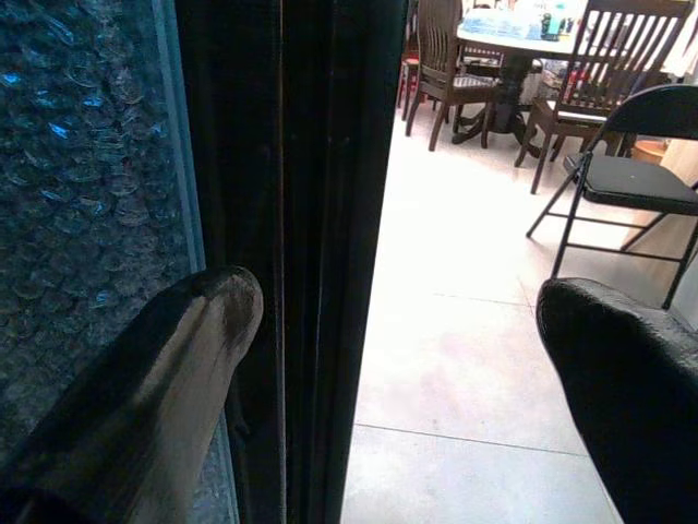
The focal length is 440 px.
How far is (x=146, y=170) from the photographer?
0.119m

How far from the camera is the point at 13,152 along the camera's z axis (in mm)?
107

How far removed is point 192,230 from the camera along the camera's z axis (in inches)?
5.28

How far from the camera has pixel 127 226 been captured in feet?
0.419

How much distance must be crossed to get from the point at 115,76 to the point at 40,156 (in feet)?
0.095

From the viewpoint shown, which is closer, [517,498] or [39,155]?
[39,155]

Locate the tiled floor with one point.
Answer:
(459,361)

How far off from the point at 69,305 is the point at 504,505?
0.990 meters

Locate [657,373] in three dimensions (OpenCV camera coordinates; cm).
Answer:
(4.5, 1.7, 6.5)

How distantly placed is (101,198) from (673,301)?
5.149 feet

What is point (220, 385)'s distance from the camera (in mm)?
83

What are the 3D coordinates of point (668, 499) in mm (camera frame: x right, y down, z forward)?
(45, 34, 63)

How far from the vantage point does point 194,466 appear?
0.071m

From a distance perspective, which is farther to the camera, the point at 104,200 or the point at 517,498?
the point at 517,498

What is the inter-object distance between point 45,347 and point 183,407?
12.1 cm

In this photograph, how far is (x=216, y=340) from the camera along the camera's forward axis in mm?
78

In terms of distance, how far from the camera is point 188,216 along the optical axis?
131 mm

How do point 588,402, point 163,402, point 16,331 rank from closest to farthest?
point 163,402 → point 588,402 → point 16,331
